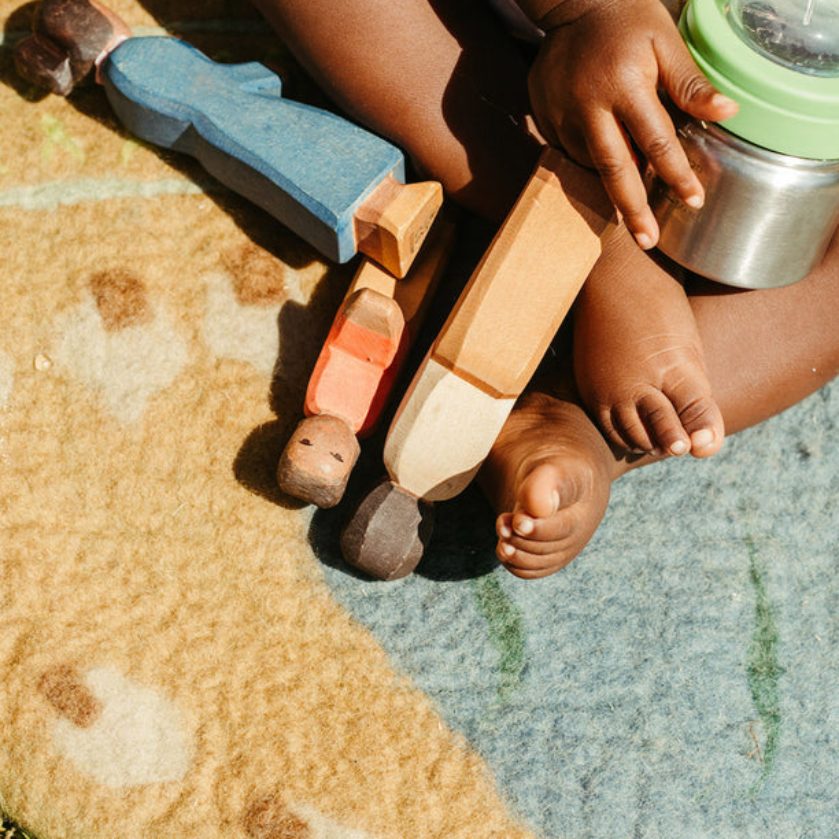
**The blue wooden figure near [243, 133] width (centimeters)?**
4.1

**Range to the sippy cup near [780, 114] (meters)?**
0.543

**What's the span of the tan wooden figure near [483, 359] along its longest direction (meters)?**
0.146

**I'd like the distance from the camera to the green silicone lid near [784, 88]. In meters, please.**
0.540

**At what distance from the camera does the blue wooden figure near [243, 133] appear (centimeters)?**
61.0

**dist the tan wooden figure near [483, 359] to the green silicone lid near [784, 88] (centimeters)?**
12.6

